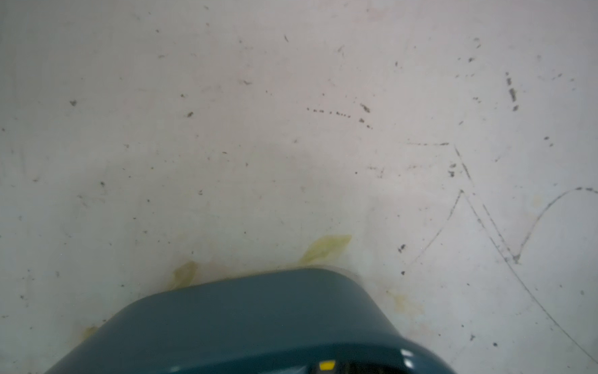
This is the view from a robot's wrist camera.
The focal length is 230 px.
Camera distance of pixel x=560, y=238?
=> 0.133 m
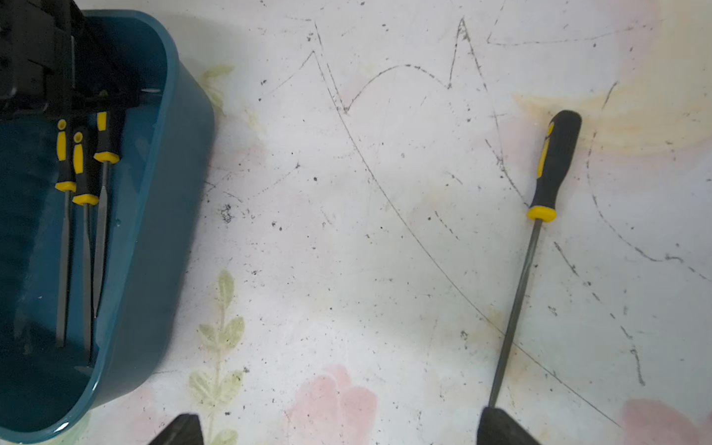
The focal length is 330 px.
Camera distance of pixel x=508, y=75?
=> 0.234 m
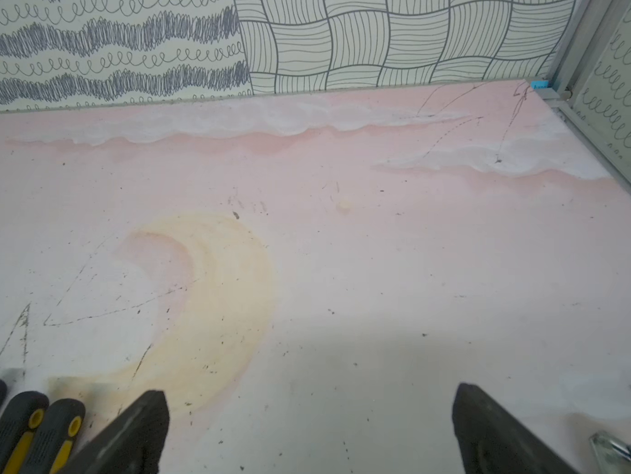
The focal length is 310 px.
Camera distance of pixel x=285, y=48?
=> 0.375 m
